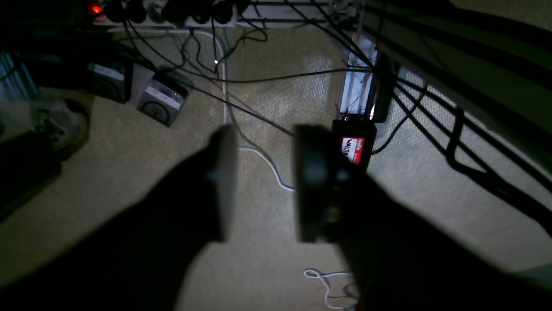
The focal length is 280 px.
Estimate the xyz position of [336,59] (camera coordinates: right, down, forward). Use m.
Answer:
(0.129, -0.204, 0.591)

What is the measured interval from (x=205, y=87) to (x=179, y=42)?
10.8 centimetres

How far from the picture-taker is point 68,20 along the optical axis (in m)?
0.508

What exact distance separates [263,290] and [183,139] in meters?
0.715

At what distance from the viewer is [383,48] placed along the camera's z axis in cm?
38.1

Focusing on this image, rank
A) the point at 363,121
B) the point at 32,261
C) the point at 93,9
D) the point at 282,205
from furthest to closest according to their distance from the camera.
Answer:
the point at 32,261
the point at 282,205
the point at 363,121
the point at 93,9

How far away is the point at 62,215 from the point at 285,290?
84.1cm

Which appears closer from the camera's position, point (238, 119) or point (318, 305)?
point (238, 119)

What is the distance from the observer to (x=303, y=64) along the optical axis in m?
0.601

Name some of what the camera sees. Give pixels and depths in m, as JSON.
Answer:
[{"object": "lit red switch", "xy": [96, 9], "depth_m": 0.484}]

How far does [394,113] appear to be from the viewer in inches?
26.46

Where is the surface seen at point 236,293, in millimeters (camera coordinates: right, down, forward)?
(-160, 561, 1124)

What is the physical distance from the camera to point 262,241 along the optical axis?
3.053 ft

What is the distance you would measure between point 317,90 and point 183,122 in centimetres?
33.7

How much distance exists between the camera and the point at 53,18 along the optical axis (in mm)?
514

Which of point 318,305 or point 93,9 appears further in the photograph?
point 318,305

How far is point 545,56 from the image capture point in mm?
173

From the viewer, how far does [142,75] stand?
62.0cm
